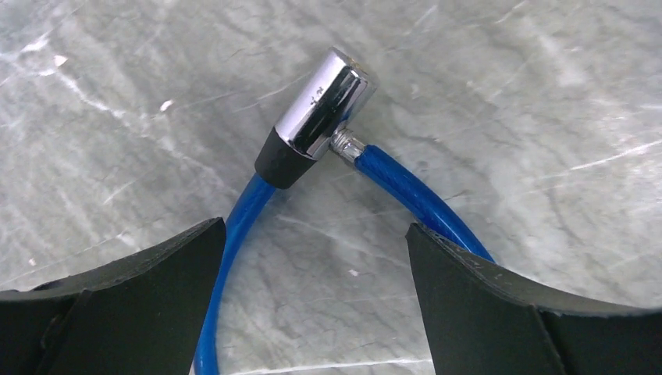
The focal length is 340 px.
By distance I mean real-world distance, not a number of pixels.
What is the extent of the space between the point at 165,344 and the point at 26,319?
5.1 cm

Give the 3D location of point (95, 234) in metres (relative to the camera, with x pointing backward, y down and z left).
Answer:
(-0.204, 0.028, 0.144)

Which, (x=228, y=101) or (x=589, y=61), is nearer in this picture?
(x=589, y=61)

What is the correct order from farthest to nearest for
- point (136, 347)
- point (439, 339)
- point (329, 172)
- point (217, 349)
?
point (217, 349), point (329, 172), point (439, 339), point (136, 347)

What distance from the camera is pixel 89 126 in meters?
0.192

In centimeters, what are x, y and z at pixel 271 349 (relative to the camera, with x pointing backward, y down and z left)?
(-18.5, 8.8, 3.3)

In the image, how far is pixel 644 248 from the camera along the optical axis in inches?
5.16

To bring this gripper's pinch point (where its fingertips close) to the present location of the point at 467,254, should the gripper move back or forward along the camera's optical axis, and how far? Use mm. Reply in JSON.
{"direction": "back", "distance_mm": 45}

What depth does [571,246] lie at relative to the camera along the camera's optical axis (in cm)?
13.8

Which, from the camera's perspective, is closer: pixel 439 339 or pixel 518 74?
pixel 439 339

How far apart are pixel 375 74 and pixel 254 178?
72 millimetres

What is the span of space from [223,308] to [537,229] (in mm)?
163

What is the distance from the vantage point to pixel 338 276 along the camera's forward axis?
167 mm

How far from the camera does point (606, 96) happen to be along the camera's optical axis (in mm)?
126

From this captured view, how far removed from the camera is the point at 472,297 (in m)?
0.085

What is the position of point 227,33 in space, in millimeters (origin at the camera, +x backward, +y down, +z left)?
(-161, -75, 49)

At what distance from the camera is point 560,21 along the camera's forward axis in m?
0.126

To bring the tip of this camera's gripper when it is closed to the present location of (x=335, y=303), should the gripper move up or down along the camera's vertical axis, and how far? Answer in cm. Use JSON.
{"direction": "down", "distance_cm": 4.0}

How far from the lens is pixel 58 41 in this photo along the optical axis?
0.187 metres

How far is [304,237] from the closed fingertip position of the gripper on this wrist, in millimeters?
21

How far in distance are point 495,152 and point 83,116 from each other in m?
0.218

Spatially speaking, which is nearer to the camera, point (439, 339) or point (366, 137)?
point (439, 339)

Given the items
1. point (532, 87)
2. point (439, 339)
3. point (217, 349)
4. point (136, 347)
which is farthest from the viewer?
point (217, 349)

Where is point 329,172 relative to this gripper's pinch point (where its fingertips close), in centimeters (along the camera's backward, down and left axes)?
(-1.0, -2.6, -0.6)

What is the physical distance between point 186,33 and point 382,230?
136 mm

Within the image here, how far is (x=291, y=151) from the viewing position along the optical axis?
13.7 centimetres

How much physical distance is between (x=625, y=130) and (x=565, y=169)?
24mm
